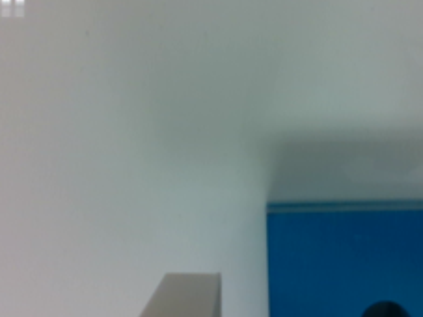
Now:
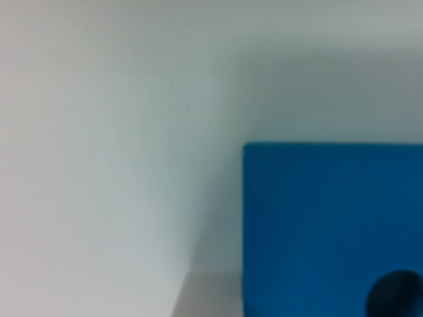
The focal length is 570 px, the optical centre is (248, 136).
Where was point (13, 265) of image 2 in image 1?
[97, 294]
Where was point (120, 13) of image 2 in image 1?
[176, 105]
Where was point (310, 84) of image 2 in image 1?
[319, 157]
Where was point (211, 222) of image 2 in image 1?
[244, 262]
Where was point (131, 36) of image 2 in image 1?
[185, 122]
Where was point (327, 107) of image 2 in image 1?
[331, 174]
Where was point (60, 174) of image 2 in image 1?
[132, 225]
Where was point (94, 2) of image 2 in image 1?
[157, 97]
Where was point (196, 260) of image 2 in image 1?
[233, 290]
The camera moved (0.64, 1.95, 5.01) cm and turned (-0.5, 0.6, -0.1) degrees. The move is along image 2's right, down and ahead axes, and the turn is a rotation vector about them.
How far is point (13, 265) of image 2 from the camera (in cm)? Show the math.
In image 1: (97, 294)
Lens distortion: small
With the camera's turn undone = (97, 294) rotated by (0.5, -0.6, 0.1) degrees = (91, 289)
Disparity in x = 91 − 13 = 78 px
Pixels from centre = 91 − 248 = -157 px
Depth = (focal length × move right − pixels from centre × move ahead) ÷ disparity = (570 × 0.64 − (-157) × 5.01) ÷ 78 = (364.8 − (-786.57)) ÷ 78 = 1151.37 ÷ 78 = 14.8 cm
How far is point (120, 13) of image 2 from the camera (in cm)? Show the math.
In image 1: (176, 105)
Lens distortion: small
With the camera's turn undone = (176, 105) rotated by (0.5, -0.6, 0.1) degrees = (170, 100)
Disparity in y = 100 − 13 = 87 px
Pixels from centre = 100 − 136 = -36 px
Depth = (focal length × move down − pixels from centre × move ahead) ÷ disparity = (570 × 1.95 − (-36) × 5.01) ÷ 87 = (1111.5 − (-180.36)) ÷ 87 = 1291.86 ÷ 87 = 14.8 cm
